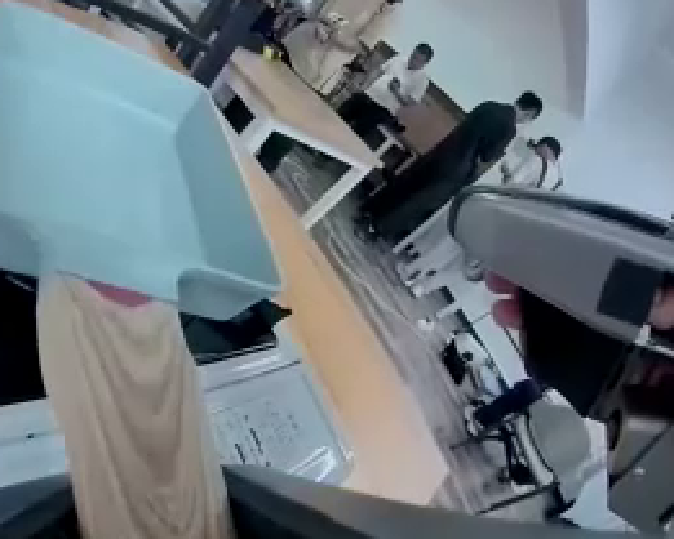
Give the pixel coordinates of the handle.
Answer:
(151, 524)

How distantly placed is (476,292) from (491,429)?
136.1 cm

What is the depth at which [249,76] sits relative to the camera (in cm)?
117.7

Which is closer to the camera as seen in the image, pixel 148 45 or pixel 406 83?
pixel 148 45

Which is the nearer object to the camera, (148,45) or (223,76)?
(148,45)

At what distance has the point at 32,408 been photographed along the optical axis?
104 millimetres

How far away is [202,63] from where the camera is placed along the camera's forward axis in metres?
0.993

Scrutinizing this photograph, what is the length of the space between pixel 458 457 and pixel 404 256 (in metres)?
1.797

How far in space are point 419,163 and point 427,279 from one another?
0.981 meters

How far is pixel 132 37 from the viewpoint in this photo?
2.184ft

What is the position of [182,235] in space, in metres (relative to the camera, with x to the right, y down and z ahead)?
(-0.075, -0.017, 0.185)

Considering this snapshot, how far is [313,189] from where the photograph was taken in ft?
11.297

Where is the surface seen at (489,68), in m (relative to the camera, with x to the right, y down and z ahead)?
(1.653, -1.959, 4.021)

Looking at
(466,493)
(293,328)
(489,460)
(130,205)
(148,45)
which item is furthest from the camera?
(489,460)

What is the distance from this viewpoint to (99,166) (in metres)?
0.166

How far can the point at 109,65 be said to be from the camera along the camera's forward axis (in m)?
0.192

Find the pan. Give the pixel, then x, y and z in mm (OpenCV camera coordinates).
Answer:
[68, 163], at (-120, -53, 149)

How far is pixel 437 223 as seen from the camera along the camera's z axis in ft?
12.262

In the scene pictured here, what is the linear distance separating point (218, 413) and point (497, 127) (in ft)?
11.708
